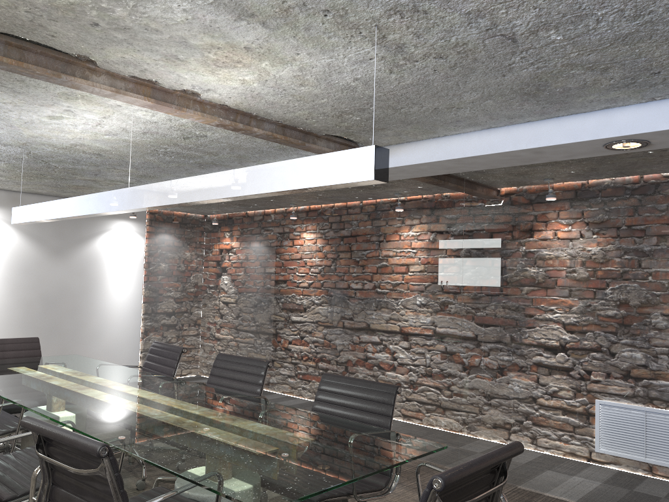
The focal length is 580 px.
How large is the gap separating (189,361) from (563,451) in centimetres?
410

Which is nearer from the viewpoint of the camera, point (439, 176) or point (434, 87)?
point (434, 87)

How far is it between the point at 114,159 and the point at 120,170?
423mm

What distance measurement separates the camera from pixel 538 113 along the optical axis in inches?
111

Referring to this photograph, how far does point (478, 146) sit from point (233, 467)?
2134 millimetres

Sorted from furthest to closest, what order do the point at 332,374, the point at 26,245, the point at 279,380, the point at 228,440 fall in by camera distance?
the point at 26,245
the point at 279,380
the point at 332,374
the point at 228,440

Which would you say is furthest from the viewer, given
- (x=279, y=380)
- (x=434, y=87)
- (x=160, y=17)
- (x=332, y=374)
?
(x=279, y=380)

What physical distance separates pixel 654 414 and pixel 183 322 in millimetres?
4765

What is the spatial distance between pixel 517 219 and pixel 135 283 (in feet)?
16.0

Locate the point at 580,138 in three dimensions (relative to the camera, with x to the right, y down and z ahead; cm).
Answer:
(119, -54, 279)

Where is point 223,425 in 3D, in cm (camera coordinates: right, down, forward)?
(-45, 70, 234)

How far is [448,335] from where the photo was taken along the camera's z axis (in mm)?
4230

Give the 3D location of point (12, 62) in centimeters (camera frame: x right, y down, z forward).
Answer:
(-118, -69, 213)

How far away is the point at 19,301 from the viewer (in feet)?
20.0

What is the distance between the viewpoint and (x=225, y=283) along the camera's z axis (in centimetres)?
605

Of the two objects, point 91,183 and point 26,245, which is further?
point 26,245

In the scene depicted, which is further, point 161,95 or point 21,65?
point 161,95

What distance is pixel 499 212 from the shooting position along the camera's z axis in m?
4.02

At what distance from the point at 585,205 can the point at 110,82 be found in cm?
282

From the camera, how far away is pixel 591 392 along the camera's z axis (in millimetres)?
3541

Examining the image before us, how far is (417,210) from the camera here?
4478mm

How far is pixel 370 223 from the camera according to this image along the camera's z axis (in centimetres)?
479

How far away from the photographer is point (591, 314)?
11.7 feet
